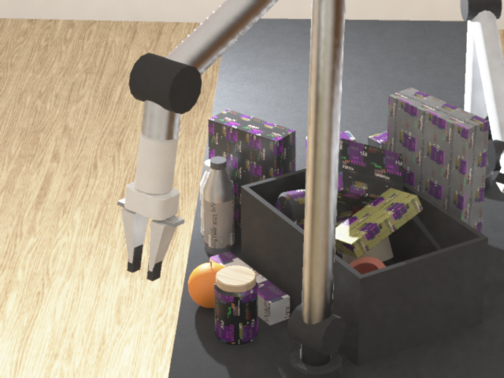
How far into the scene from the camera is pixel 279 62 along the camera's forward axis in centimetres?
380.8

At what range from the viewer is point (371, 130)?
3.471m

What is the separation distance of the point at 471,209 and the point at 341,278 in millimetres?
362

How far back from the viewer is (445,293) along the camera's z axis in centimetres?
269.5

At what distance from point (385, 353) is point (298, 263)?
0.218 meters

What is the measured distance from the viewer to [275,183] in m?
2.894

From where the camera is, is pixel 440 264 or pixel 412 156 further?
pixel 412 156

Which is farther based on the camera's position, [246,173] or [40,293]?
[40,293]

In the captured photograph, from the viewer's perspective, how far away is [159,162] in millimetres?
2102

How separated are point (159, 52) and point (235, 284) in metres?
3.656

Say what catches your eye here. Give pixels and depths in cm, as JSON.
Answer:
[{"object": "bottle", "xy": [218, 209], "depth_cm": 294.5}]

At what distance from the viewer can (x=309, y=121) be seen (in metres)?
2.423

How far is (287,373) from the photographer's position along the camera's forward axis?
2.640 m

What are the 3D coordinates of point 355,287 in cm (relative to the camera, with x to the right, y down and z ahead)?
(16.8, 16.0, 259.8)

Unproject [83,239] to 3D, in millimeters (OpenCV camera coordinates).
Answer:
(-518, 156, 4910)

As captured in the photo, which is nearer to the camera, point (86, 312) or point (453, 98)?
point (453, 98)

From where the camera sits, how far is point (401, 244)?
2.923 metres

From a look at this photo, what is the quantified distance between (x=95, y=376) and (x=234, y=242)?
136.3 centimetres
